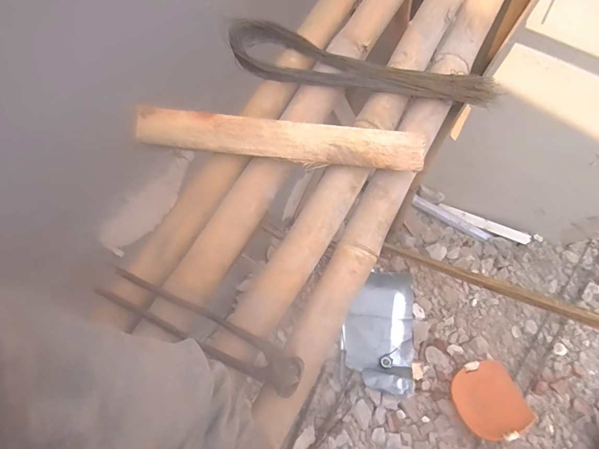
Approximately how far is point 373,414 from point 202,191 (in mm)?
1964

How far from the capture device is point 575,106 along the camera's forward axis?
1504mm

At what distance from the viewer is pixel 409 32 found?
62.2 centimetres

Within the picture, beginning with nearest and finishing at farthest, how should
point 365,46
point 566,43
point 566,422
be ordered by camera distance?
point 365,46 < point 566,43 < point 566,422

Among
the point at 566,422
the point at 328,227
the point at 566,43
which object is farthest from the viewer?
the point at 566,422

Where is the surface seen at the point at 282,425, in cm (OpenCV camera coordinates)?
(-2.1, 24.5, 47.1)

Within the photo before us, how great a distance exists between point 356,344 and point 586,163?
56.41 inches

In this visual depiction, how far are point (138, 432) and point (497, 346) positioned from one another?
2339 millimetres

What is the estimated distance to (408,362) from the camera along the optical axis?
2177mm

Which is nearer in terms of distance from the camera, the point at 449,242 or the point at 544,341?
the point at 544,341

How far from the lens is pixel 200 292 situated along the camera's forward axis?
0.556m

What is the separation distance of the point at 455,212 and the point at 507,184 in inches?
15.80

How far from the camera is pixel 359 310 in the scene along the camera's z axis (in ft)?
7.382

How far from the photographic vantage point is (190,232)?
0.569 metres

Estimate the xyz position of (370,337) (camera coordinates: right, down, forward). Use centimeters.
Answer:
(40.6, 64.7, 220.6)

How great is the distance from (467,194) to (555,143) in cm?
61.3

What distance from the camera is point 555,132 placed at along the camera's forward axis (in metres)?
1.671

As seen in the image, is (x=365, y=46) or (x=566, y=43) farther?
(x=566, y=43)

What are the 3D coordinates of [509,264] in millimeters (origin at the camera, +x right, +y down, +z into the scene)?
(1226, 236, 2250)

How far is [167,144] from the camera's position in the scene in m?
0.566

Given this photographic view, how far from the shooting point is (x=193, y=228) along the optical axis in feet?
1.868

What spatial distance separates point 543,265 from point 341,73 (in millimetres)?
2145

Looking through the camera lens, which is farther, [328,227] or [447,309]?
[447,309]
